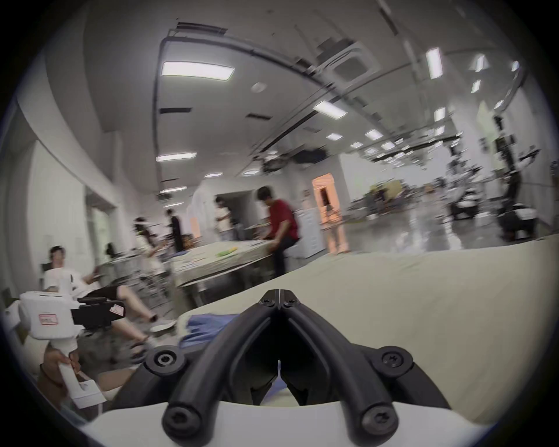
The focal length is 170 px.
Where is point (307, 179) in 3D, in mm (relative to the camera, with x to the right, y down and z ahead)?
(1396, -2156, 7859)

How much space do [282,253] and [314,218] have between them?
1411mm

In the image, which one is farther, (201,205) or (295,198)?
(295,198)

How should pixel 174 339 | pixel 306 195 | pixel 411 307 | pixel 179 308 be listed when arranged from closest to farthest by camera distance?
pixel 411 307 < pixel 174 339 < pixel 179 308 < pixel 306 195

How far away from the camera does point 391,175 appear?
6629 millimetres

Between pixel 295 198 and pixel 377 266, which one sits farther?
pixel 295 198

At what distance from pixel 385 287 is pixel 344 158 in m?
7.472

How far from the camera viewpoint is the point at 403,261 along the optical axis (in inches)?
27.23

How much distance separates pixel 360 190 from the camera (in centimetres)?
681.5

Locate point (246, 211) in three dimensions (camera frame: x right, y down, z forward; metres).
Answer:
(-1.542, -0.584, 7.578)

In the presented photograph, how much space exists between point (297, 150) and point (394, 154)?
5.065 m

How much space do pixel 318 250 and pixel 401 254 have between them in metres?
2.278

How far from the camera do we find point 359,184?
6856 millimetres

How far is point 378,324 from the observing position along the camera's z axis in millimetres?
355

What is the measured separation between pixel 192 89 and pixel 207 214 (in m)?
4.917

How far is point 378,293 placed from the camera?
0.510 m

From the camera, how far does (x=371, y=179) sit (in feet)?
22.890

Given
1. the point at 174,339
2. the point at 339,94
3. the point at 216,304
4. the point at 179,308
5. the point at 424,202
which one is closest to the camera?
the point at 216,304

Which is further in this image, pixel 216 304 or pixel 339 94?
pixel 339 94

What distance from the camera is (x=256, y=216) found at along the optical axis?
24.903 ft

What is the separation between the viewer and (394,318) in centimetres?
35.1

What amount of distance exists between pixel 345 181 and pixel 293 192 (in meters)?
2.667

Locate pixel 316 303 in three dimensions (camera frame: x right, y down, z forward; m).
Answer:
(0.143, 0.306, 0.582)
